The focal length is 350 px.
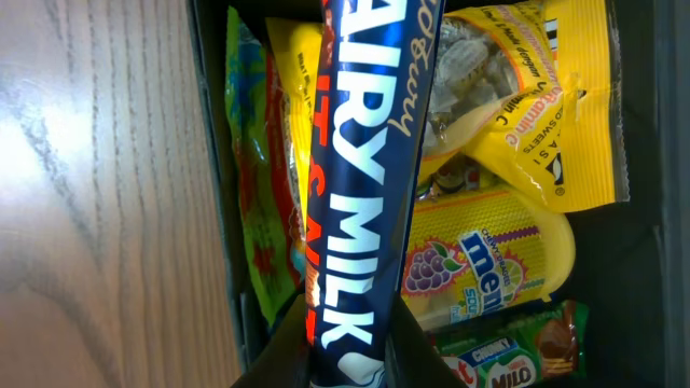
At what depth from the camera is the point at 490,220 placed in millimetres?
139

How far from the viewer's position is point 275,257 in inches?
6.27

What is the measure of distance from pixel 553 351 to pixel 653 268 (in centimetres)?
5.7

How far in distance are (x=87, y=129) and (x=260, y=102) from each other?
9.9 centimetres

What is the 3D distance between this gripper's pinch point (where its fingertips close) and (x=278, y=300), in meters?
0.072

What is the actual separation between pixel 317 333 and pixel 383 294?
15mm

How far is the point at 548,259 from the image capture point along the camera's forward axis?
5.64 inches

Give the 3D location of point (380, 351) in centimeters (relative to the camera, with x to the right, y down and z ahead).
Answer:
(0.8, 3.2, 6.9)

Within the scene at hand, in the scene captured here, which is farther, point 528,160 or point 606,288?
point 606,288

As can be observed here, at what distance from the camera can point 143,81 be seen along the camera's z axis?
182 mm

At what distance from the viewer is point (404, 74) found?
0.187ft

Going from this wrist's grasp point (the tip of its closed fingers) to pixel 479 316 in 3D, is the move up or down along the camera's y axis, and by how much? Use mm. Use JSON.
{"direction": "down", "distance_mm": 20}

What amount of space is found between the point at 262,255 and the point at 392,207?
0.108 meters

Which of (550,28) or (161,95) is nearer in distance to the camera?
(550,28)

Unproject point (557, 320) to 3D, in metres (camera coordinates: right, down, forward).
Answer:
(0.098, 0.058, 0.157)

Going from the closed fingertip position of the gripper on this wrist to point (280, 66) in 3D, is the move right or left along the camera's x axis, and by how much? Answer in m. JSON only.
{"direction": "left", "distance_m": 0.027}

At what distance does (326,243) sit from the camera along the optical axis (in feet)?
0.204

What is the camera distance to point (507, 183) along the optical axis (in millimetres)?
149

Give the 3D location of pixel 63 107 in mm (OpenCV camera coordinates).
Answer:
(-142, -43, 176)

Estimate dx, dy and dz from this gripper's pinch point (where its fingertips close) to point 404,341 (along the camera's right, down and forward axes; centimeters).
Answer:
(1.2, -0.7, -3.0)

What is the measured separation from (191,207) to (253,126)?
0.068m

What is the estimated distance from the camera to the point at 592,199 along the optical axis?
0.460ft

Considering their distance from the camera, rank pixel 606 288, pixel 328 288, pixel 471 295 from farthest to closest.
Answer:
pixel 606 288, pixel 471 295, pixel 328 288

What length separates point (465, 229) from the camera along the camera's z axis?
136 millimetres

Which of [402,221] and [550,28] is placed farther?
[550,28]

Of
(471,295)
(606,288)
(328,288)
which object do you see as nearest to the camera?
(328,288)
